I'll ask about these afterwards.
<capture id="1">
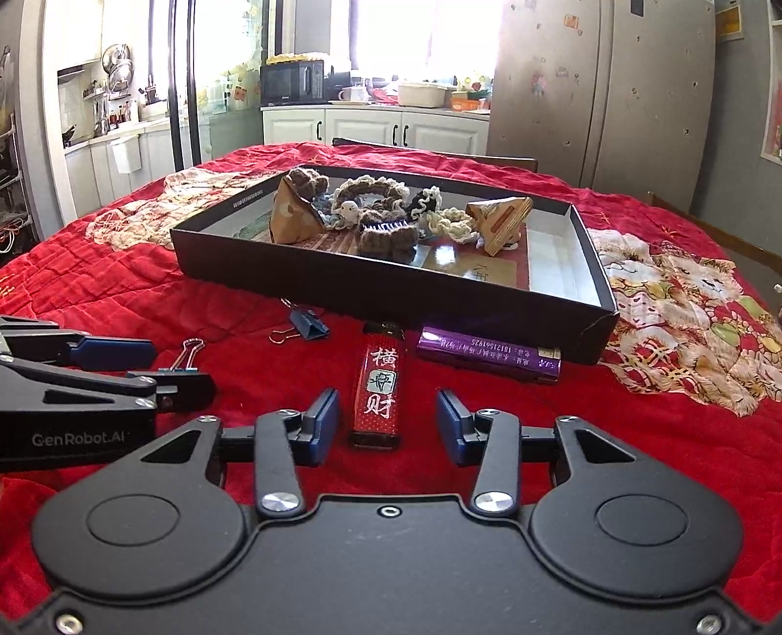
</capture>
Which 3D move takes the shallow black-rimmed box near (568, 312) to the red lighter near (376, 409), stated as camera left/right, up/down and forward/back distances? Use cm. left: 10.3, down: 4.3 and back: 2.0
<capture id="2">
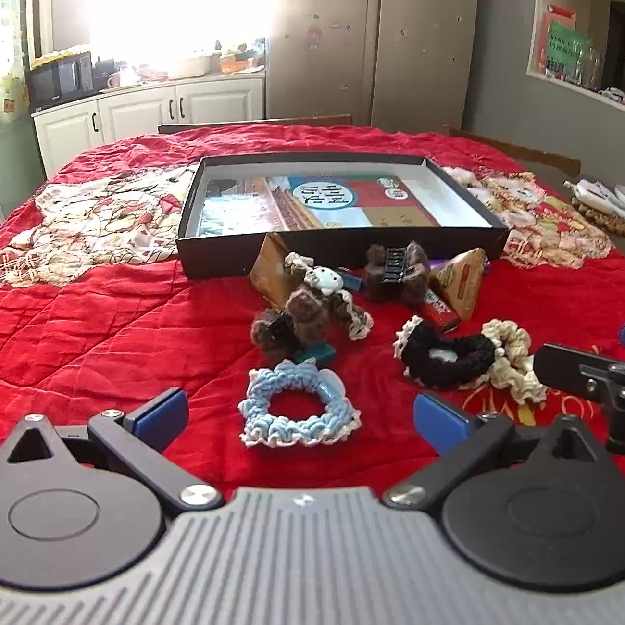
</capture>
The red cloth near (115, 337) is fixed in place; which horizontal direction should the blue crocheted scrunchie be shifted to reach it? left
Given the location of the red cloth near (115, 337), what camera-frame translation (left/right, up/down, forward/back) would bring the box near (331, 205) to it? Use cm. left: 17.7, down: 14.1 and back: 15.4
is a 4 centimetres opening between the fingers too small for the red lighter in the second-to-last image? no
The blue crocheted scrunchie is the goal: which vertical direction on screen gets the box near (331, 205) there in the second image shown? down
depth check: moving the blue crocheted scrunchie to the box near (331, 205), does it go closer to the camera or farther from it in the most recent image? farther
